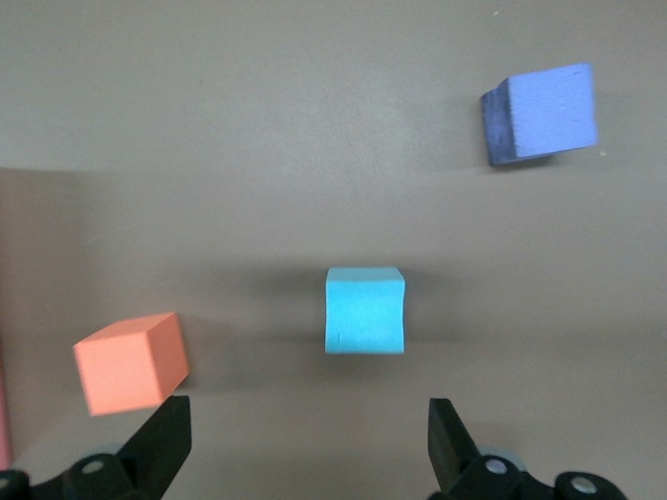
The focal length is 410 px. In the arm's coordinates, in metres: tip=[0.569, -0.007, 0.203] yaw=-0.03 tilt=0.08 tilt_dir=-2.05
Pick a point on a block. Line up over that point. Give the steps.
Block: at (364, 308)
Where the gripper would land: (330, 305)
Error right in the picture ≈ 0.026 m
Error up in the picture ≈ -0.003 m
Picture right, in the arm's axes = (cos(yaw), sin(yaw)) = (cos(-0.03), sin(-0.03)) = (1.000, -0.030)
Picture up, in the arm's axes = (-sin(yaw), cos(yaw)) = (0.030, 1.000)
Move = error right × picture right + error up × picture up = 0.026 × (1.000, -0.030) + (-0.003) × (0.030, 1.000) = (0.026, -0.004) m
Goal = tip + move = (0.569, -0.007) + (0.026, -0.004) = (0.595, -0.011) m
Length of the move = √(0.026² + (-0.004)²) = 0.026 m
Lined up to begin with (within 0.02 m)? 0.026 ≥ 0.02, so no
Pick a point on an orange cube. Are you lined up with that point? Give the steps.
Orange cube: at (131, 364)
Where the gripper would land: (330, 305)
Error right in the picture ≈ -0.159 m
Error up in the picture ≈ -0.047 m
Picture right, in the arm's axes = (cos(yaw), sin(yaw)) = (cos(-0.03), sin(-0.03)) = (1.000, -0.030)
Picture up, in the arm's axes = (-sin(yaw), cos(yaw)) = (0.030, 1.000)
Move = error right × picture right + error up × picture up = -0.159 × (1.000, -0.030) + (-0.047) × (0.030, 1.000) = (-0.160, -0.042) m
Goal = tip + move = (0.569, -0.007) + (-0.160, -0.042) = (0.409, -0.049) m
Length of the move = √((-0.160)² + (-0.042)²) = 0.165 m
Lined up (within 0.02 m)? 0.165 ≥ 0.02, so no
